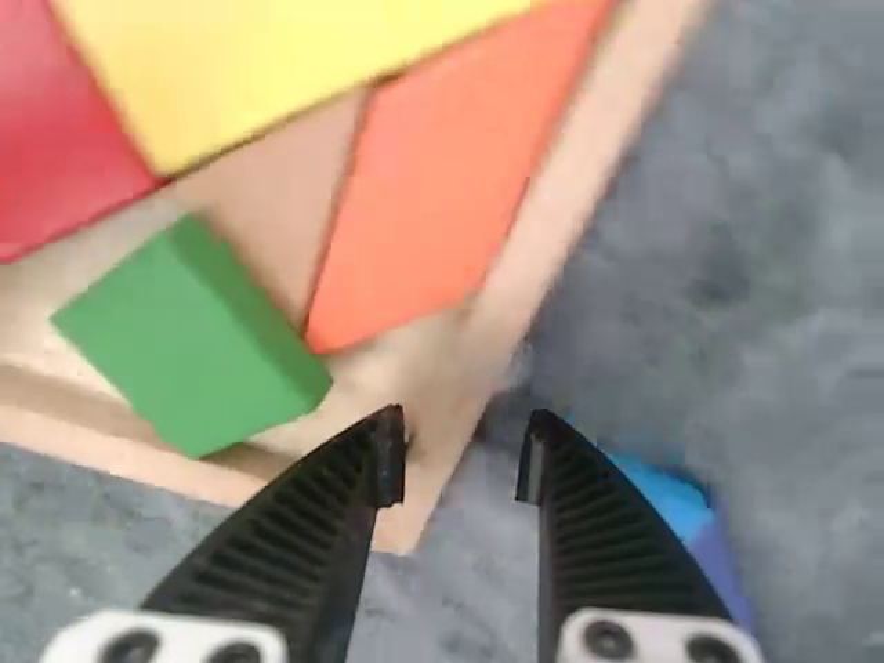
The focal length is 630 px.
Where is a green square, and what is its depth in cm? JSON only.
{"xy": [180, 332], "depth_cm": 10.7}
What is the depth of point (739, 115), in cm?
10.0
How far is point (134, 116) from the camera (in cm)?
9.6
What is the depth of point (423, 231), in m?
0.105
